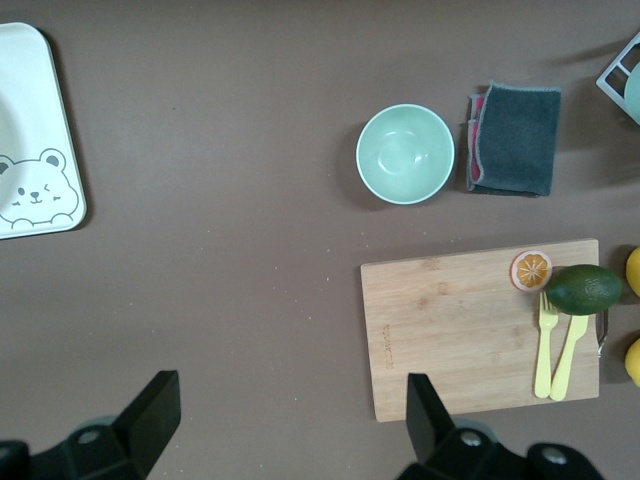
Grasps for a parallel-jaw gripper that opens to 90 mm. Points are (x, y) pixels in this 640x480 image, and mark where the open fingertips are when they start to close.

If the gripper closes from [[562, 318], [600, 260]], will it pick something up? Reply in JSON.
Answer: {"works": true}

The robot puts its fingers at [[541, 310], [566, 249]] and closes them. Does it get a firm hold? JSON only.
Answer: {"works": false, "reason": "slips"}

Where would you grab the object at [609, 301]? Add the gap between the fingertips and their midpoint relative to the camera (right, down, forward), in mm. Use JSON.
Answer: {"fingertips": [[562, 319], [596, 257]], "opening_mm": 90, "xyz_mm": [332, 61, 497]}

